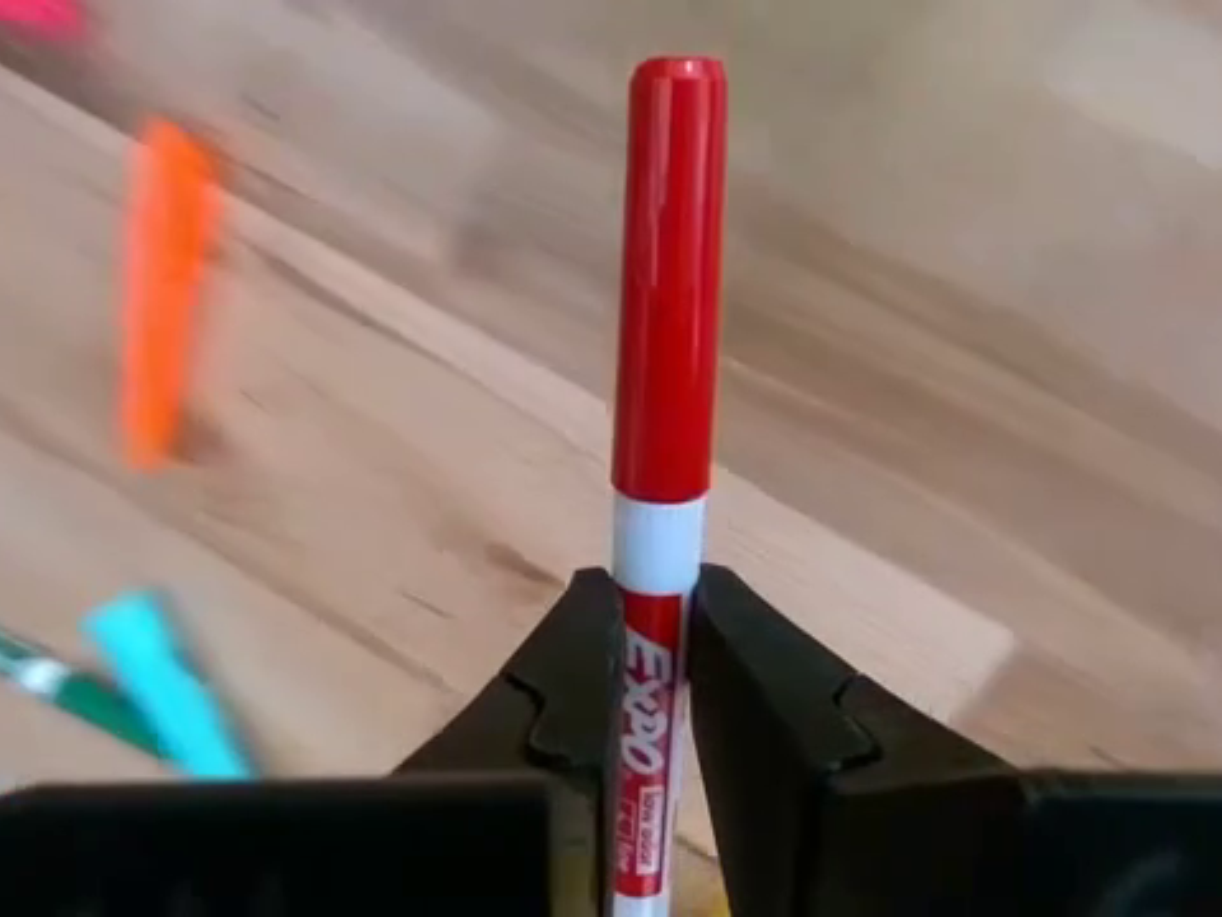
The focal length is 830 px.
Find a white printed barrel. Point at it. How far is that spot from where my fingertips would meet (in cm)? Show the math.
Where the fingertips would meet: pixel (658, 598), depth ≈ 10.9 cm
White printed barrel: pixel (658, 574), depth ≈ 9.2 cm
Ahead = object depth - fingertip depth = 9.2 - 10.9 = -1.7 cm
Right of the fingertips ≈ -0.2 cm
Down from the fingertips ≈ -0.6 cm
Straight-line distance = sqrt(ahead^2 + right^2 + down^2) = sqrt((-1.7)^2 + (-0.2)^2 + (-0.6)^2) = 1.8 cm
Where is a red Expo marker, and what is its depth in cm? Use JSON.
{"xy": [670, 304], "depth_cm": 8.4}
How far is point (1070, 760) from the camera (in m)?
0.169
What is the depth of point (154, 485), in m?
0.230
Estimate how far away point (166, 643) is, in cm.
23.6
